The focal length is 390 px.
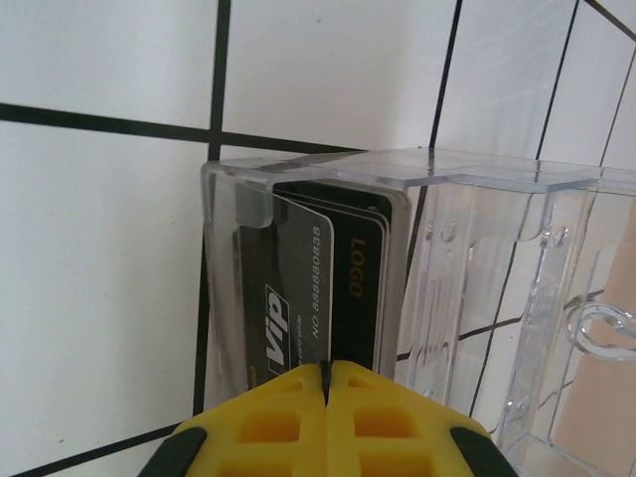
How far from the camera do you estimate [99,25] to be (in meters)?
0.092

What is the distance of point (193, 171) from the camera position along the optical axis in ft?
0.377

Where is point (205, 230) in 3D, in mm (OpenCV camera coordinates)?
(-35, -4, 122)

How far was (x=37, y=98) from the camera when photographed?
0.089 m

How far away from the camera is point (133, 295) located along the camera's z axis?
0.114 m

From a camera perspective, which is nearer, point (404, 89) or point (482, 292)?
point (404, 89)

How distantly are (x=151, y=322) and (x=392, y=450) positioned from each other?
0.288ft

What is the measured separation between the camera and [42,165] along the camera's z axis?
0.306 ft

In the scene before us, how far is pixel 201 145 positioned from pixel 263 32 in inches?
1.52

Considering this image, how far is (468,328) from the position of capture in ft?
0.779

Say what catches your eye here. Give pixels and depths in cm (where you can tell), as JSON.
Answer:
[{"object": "clear tray", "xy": [497, 258]}, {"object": "black cards", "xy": [318, 288], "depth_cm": 9.5}]

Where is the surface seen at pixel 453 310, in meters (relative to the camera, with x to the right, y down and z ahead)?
(0.077, 0.038, 0.222)

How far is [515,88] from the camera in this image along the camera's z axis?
199 millimetres

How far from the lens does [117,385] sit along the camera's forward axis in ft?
0.391

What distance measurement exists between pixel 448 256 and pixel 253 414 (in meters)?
0.157

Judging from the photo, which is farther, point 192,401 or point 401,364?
point 401,364

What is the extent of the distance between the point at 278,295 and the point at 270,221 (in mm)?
21

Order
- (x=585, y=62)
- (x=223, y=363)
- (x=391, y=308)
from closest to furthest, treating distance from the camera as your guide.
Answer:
(x=391, y=308) → (x=223, y=363) → (x=585, y=62)
